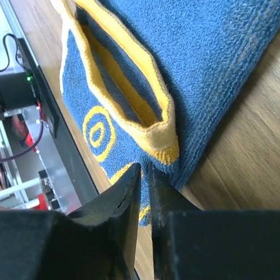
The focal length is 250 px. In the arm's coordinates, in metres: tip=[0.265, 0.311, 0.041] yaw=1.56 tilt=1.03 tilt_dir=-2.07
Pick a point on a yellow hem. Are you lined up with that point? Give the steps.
Yellow hem: at (161, 143)
Spot straight below the gripper: (144, 167)
Gap right in the image ≈ 0.027 m
Gap up in the image ≈ 0.030 m
Image right, in the arm's axes = (cos(yaw), sin(yaw)) = (cos(1.56), sin(1.56)) = (0.011, 1.000)
Image up, in the arm's axes = (-sin(yaw), cos(yaw)) = (-1.000, 0.011)
Move = gap right × image right + gap up × image up = 0.027 × (0.011, 1.000) + 0.030 × (-1.000, 0.011) = (-0.030, 0.027) m
Goal = tip + move = (0.265, 0.311) + (-0.030, 0.027) = (0.235, 0.338) m
Length of the move = √((-0.030)² + 0.027²) = 0.040 m
Lined up (within 0.02 m)? 0.040 ≥ 0.02, so no
